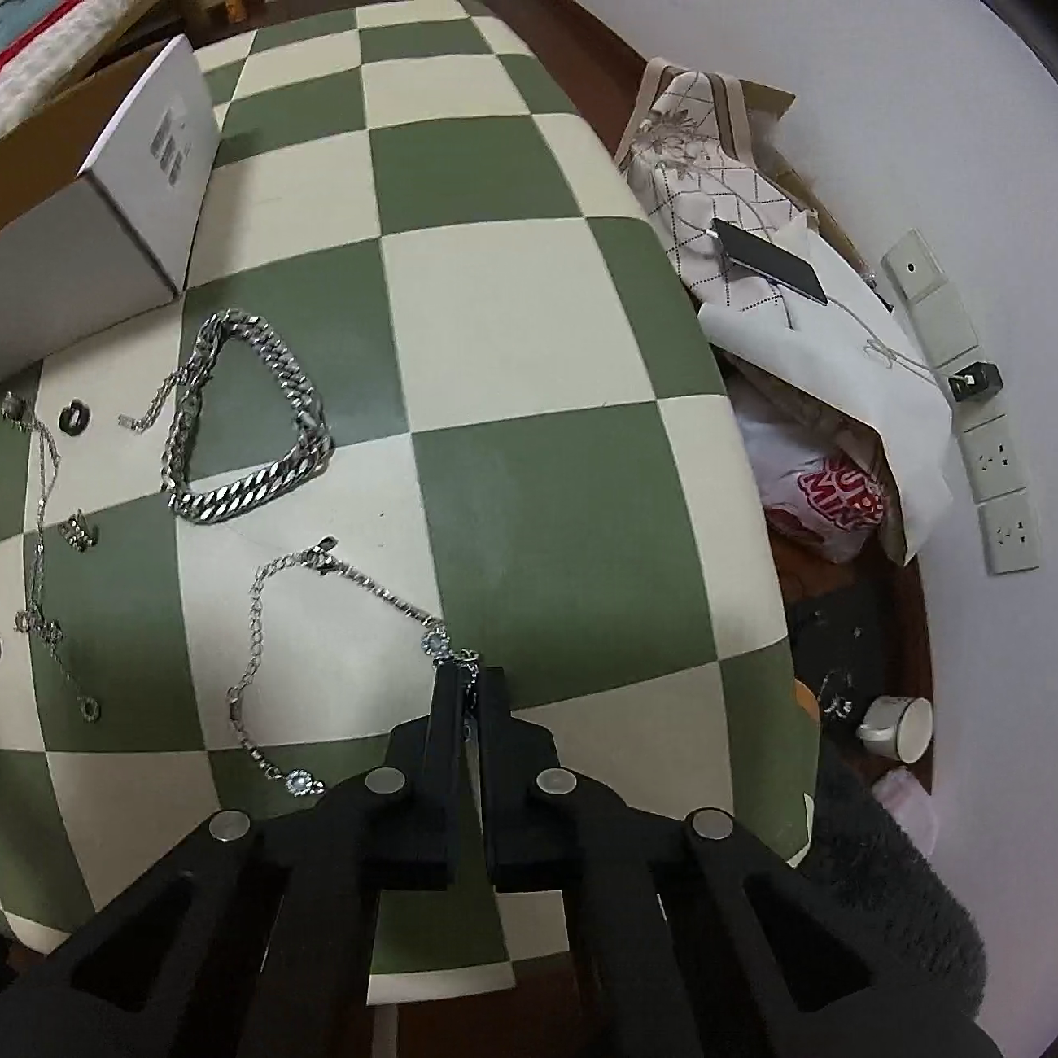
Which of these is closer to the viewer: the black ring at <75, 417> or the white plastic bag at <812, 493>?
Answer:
black ring
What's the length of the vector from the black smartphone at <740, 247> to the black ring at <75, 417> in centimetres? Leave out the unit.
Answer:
58.8
